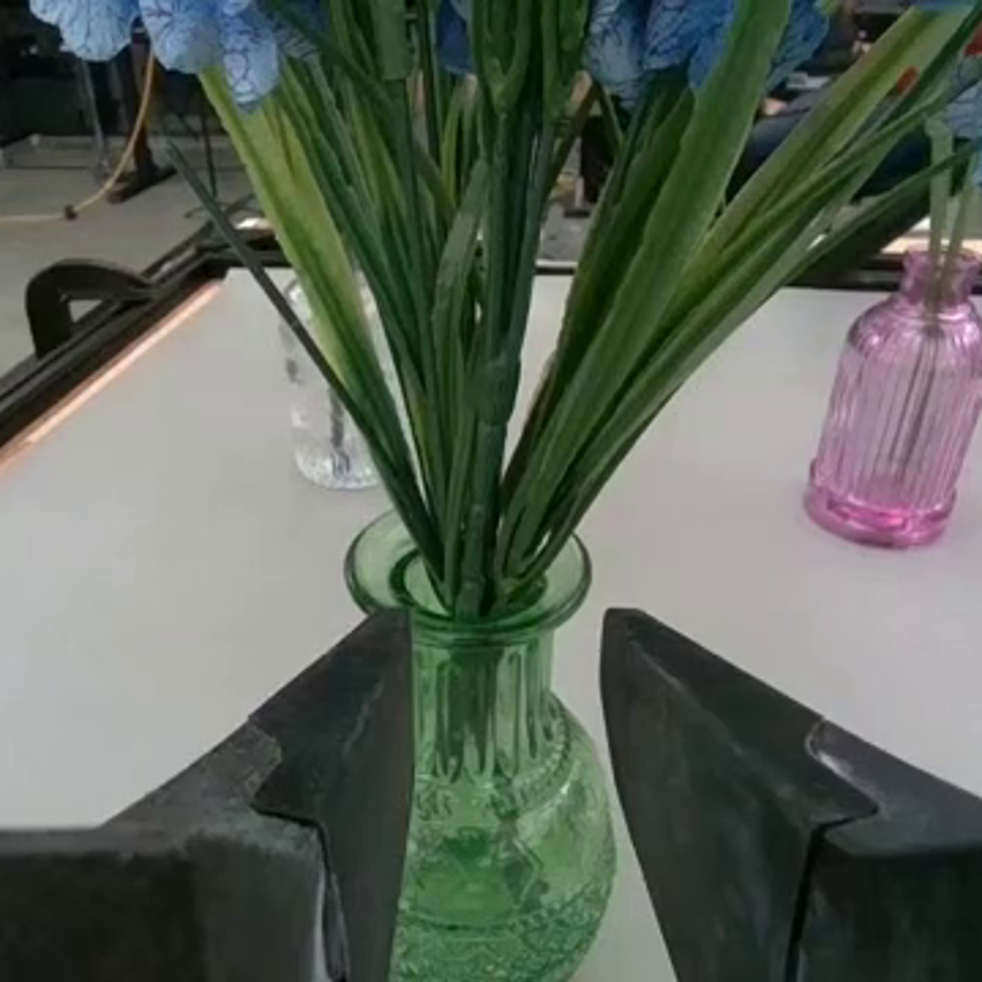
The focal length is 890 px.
the pink vase at (917, 355) distance (gripper tips) (cm) = 35
distance from fingertips to the green vase at (511, 857) (cm) = 10
